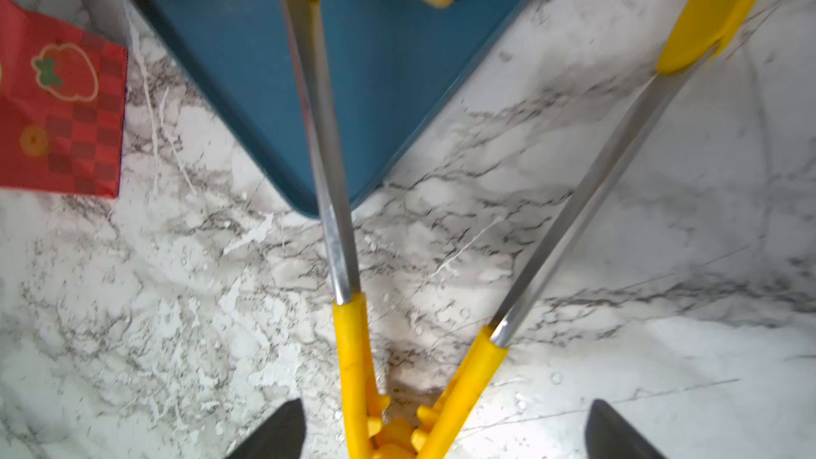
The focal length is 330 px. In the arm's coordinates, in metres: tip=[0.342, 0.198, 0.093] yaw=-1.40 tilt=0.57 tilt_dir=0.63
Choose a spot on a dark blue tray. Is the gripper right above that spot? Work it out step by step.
Dark blue tray: pixel (403, 48)
Going straight down, the gripper lands at: (478, 366)
Offset right in the image ≈ -0.045 m
Offset up in the image ≈ 0.151 m
Image right, in the arm's axes = (cos(yaw), sin(yaw)) = (cos(-1.40), sin(-1.40)) = (0.170, -0.985)
Image up, in the arm's axes = (-sin(yaw), cos(yaw)) = (0.985, 0.170)
Move = offset right × image right + offset up × image up = -0.045 × (0.170, -0.985) + 0.151 × (0.985, 0.170) = (0.141, 0.070) m
Goal = tip + move = (0.342, 0.198) + (0.141, 0.070) = (0.483, 0.268) m
Length of the move = √(0.141² + 0.070²) = 0.157 m
Lined up (within 0.02 m)? 0.157 ≥ 0.02, so no
